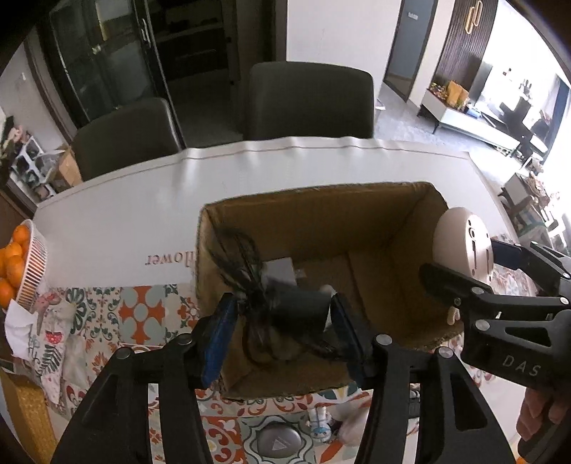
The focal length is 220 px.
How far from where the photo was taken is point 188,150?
0.42 metres

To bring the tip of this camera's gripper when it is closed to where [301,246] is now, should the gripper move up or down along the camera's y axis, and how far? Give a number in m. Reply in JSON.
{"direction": "up", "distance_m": 0.030}

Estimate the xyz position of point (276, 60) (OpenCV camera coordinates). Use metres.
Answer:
(-0.037, -0.970, 0.870)

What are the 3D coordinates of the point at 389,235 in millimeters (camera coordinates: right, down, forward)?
(148, -11, 281)

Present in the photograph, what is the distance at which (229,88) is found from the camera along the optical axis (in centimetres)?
200.0

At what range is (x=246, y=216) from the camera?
19.2cm

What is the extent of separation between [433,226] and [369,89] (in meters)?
0.53

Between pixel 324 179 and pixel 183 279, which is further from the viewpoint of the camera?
pixel 324 179

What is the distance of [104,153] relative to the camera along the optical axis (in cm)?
41.7

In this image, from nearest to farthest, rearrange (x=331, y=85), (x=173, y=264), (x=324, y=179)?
1. (x=173, y=264)
2. (x=324, y=179)
3. (x=331, y=85)

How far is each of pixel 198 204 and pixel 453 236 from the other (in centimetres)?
36.9

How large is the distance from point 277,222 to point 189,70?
3.30 metres

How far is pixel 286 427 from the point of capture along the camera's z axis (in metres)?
0.20

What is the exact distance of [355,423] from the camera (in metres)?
0.19

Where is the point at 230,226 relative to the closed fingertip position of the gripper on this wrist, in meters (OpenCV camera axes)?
(-0.049, -0.050, 0.069)

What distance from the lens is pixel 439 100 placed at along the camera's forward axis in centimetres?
148.7

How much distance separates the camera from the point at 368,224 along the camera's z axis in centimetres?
24.6

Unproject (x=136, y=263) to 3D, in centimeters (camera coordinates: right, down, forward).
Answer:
(-25.0, 3.5, 31.2)

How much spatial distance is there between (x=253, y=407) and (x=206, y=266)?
0.21 meters

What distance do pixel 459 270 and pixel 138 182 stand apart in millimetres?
539

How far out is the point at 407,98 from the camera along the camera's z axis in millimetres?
2054

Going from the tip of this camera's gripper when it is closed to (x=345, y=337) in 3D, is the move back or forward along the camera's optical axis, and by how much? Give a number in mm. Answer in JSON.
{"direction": "back", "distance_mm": 42}

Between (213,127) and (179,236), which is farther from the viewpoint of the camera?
(213,127)

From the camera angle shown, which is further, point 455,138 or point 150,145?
point 455,138

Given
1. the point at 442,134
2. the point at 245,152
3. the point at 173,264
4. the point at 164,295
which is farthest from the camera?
the point at 442,134

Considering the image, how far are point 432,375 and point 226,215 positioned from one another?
0.595 ft

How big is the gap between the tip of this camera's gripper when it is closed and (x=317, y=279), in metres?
0.17
